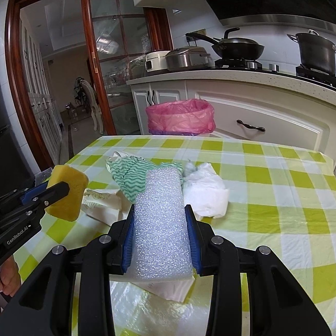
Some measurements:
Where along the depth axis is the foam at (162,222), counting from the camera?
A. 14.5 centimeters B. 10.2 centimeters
B. 10.2 centimeters
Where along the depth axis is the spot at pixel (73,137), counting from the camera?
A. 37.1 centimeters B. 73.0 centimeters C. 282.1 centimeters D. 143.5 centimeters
C. 282.1 centimeters
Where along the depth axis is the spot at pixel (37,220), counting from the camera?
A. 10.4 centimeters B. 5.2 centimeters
A. 10.4 centimeters
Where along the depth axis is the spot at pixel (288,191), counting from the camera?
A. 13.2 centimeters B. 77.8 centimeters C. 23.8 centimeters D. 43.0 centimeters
C. 23.8 centimeters
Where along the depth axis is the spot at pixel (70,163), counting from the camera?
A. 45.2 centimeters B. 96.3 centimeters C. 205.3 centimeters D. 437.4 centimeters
A. 45.2 centimeters
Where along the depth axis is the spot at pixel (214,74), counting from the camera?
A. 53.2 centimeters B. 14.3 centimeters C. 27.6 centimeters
A. 53.2 centimeters
